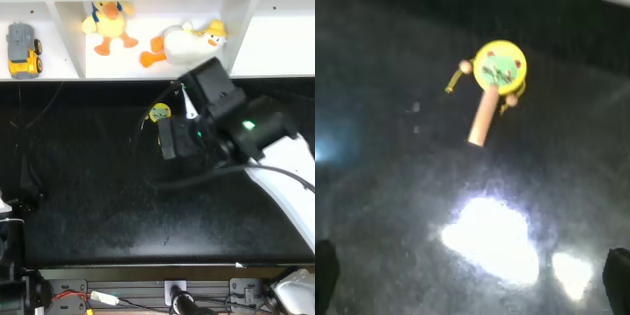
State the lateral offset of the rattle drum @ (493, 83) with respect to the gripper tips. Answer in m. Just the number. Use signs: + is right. 0.014
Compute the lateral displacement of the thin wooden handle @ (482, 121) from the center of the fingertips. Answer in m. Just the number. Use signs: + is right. 0.004
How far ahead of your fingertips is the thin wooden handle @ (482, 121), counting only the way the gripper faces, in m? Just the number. 0.176
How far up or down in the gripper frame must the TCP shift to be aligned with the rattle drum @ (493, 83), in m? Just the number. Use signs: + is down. -0.012
